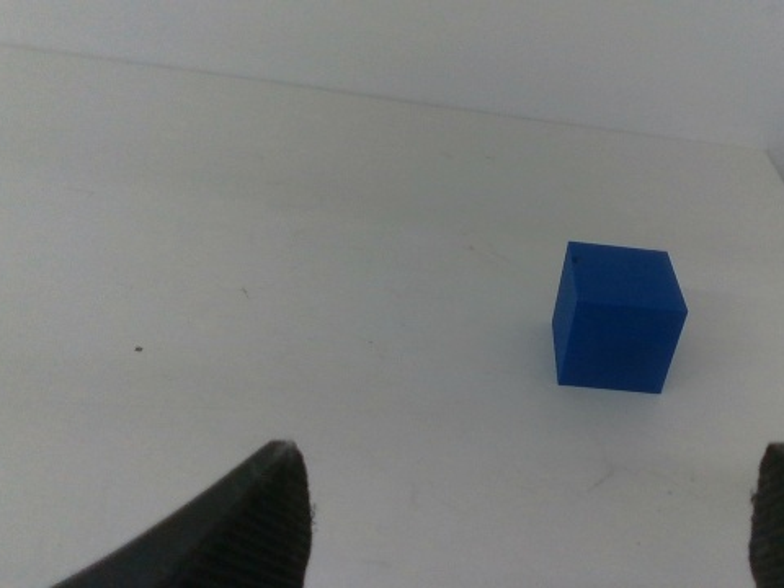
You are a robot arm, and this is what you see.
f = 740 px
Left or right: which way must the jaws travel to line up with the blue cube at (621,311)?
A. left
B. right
B. right
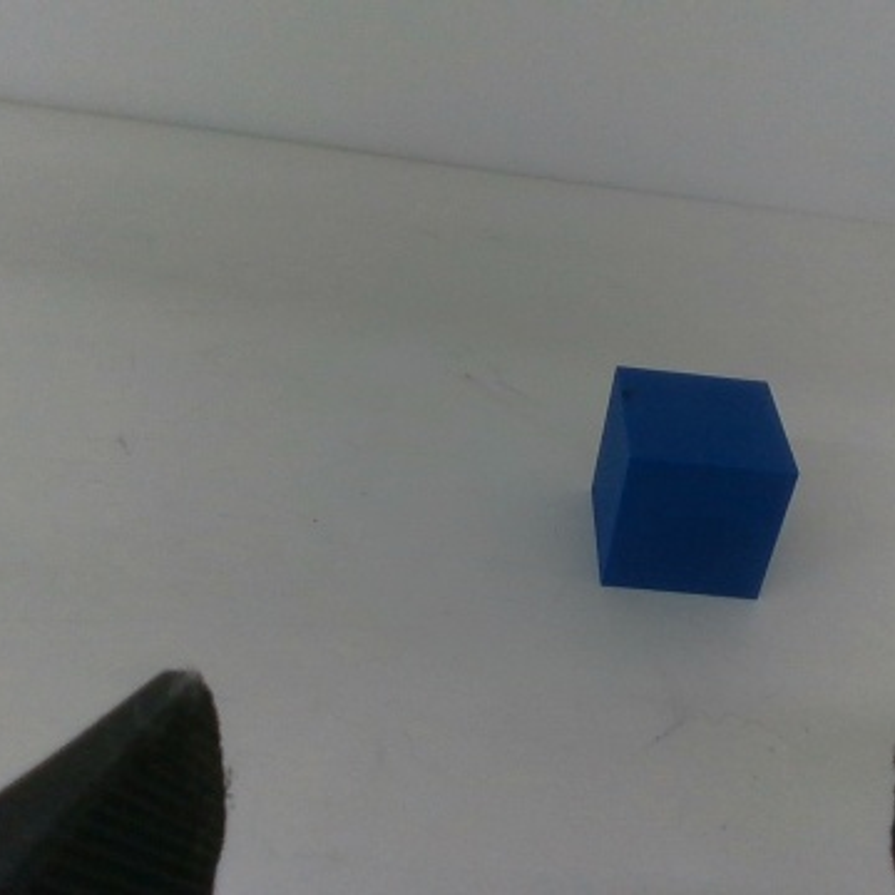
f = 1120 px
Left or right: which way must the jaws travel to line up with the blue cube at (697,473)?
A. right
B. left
A. right
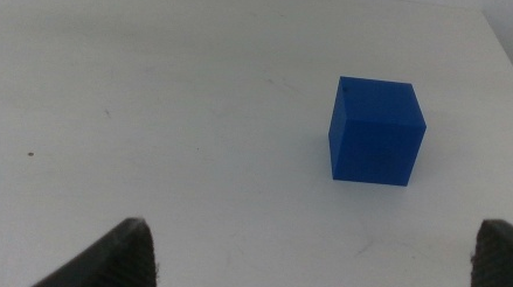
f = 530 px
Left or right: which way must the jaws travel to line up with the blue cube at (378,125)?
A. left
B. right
B. right
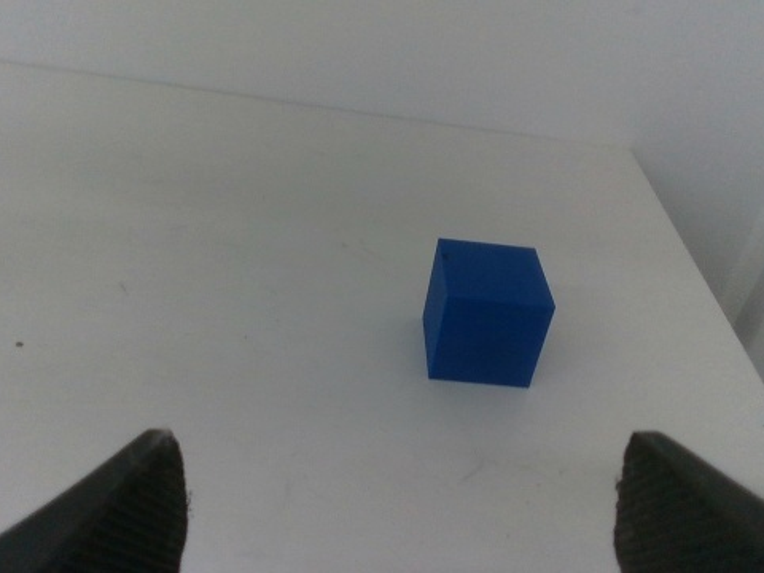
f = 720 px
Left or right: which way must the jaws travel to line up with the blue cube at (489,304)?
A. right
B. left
A. right
